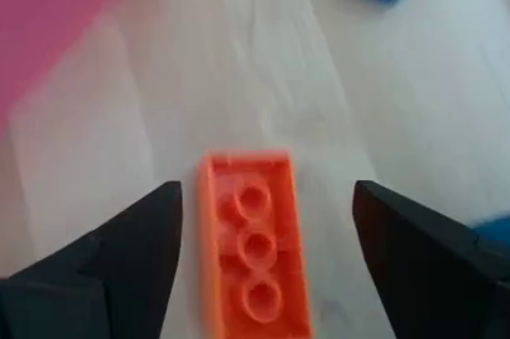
Q1. Which way should you move, and how far in each direction, so you point directly at the orange block at (256, 253), in cm? Use a full sentence.
A1. For the TCP to aim directly at the orange block at (256, 253), the required in-plane correction is 0.1 cm to the left and 3.2 cm down.

Q2. how far is the orange block at (256, 253) in front of gripper along the direction its pointing
In cm, please. Use a full sentence.
A2. Only counting the approach direction, the orange block at (256, 253) is forward of the fingertip plane by 1.8 cm.

